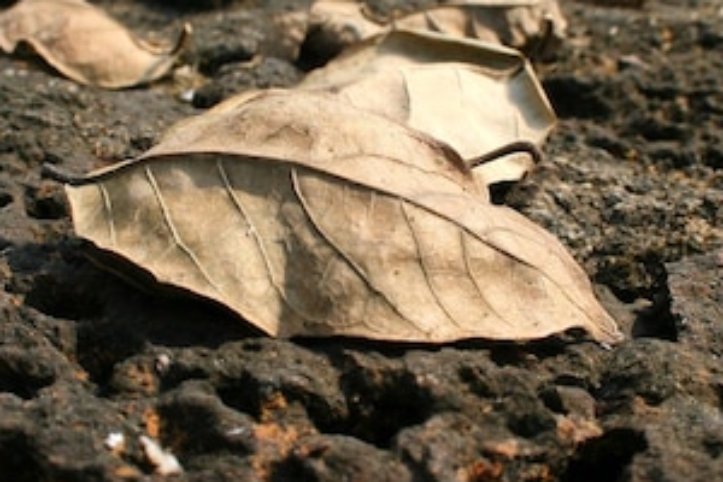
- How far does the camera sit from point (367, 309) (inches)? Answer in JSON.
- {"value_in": 16.4}
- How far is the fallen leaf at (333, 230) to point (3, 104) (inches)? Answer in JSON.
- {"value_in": 4.6}
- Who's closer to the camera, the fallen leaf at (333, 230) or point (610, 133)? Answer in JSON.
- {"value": "fallen leaf at (333, 230)"}
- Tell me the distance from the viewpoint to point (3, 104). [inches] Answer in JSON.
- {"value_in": 20.2}
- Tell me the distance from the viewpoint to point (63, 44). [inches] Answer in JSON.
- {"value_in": 22.0}
